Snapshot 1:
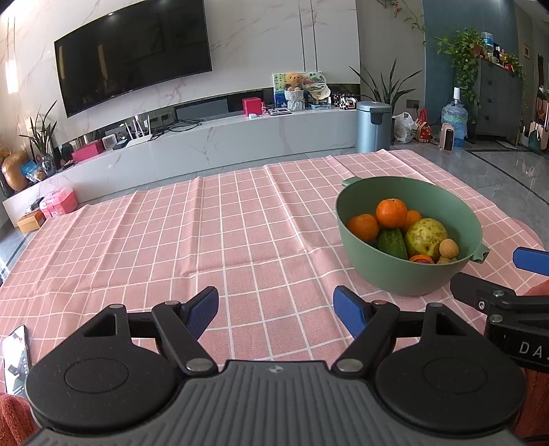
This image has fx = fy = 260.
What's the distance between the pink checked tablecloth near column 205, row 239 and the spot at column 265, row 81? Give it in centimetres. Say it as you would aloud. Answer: one hundred seventy-one centimetres
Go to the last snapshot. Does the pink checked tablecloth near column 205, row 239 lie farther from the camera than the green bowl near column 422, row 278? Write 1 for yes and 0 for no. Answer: 1
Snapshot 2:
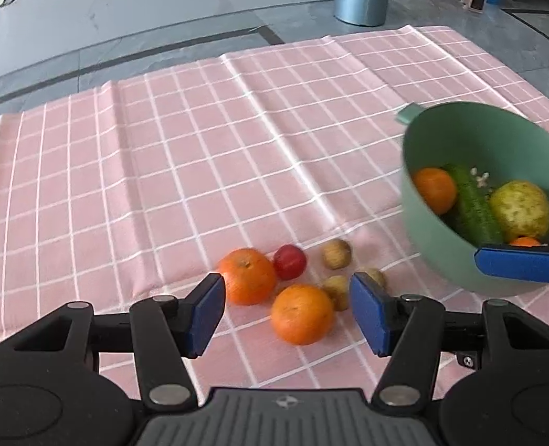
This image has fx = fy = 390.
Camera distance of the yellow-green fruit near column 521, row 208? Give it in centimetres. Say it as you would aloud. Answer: twenty-eight centimetres
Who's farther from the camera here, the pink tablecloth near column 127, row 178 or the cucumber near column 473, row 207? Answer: the pink tablecloth
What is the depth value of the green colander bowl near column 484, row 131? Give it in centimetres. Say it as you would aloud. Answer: thirty-five centimetres
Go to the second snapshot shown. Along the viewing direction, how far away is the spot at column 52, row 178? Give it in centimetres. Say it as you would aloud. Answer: thirty-eight centimetres
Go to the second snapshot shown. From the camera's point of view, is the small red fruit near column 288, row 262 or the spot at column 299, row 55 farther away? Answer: the spot at column 299, row 55
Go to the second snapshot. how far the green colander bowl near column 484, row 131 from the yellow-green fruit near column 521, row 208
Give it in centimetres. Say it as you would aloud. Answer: ten centimetres
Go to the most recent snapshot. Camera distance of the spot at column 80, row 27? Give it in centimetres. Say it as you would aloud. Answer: one hundred thirty-two centimetres
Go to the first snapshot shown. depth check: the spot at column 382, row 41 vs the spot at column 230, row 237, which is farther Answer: the spot at column 382, row 41
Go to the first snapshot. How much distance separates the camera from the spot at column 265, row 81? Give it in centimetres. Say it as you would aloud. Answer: one hundred sixty-nine centimetres
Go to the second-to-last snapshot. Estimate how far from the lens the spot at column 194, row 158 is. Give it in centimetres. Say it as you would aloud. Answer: one hundred sixty-seven centimetres
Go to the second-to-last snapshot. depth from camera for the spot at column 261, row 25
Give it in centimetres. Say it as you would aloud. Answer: one hundred forty-two centimetres
